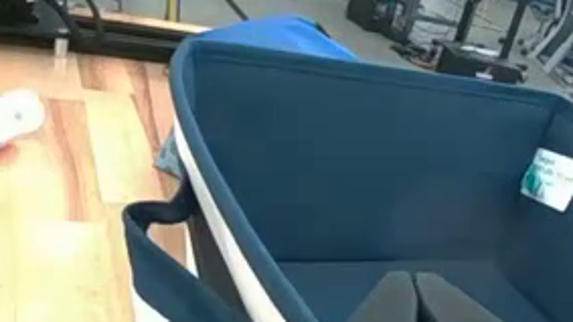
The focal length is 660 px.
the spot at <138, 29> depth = 0.750 metres
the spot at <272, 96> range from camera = 0.372 metres
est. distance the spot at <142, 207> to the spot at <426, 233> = 0.240 metres
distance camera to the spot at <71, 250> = 0.392 metres
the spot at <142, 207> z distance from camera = 0.262 metres
